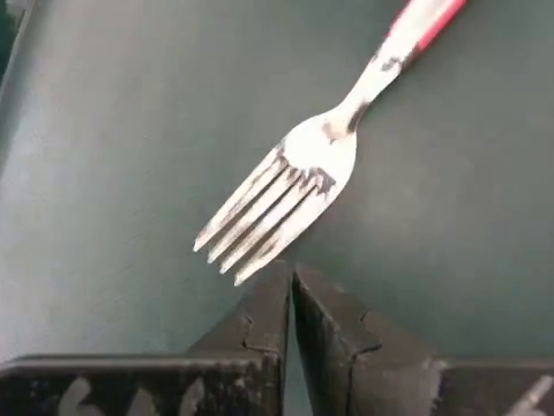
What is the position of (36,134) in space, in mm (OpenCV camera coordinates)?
(-99, -30, 147)

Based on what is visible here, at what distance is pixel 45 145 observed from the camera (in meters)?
0.146

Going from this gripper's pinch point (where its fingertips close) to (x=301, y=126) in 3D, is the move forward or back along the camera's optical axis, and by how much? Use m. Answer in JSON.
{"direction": "forward", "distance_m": 0.025}

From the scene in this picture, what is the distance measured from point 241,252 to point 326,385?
0.067m

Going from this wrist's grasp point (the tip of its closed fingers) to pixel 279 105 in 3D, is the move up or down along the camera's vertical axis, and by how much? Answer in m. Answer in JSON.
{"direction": "up", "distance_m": 0.058}

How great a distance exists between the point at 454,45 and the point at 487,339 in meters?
0.103

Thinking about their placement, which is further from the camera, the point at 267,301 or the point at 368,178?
the point at 368,178

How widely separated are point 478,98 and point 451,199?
37 millimetres

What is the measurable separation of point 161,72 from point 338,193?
0.084m

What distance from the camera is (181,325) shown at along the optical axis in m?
0.133

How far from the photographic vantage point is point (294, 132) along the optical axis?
0.134 meters

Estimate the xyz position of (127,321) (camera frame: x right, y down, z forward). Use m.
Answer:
(-0.056, 0.042, 0.135)

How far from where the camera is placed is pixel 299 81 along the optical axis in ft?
0.462

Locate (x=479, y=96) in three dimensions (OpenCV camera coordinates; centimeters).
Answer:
(7.1, -3.9, 13.5)

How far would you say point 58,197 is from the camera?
14.3cm

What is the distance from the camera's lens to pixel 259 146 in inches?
5.46

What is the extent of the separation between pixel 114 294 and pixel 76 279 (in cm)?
1.7

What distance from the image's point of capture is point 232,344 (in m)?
0.060

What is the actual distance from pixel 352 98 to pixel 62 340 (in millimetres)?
140

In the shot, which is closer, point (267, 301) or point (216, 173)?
point (267, 301)

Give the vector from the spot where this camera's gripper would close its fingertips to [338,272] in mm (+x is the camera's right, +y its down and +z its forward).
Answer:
(17, 2, 21)

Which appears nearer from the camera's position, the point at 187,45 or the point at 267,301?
the point at 267,301

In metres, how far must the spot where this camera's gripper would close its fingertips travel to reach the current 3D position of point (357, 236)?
0.034

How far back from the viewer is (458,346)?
0.413ft

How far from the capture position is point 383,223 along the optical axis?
0.132 meters
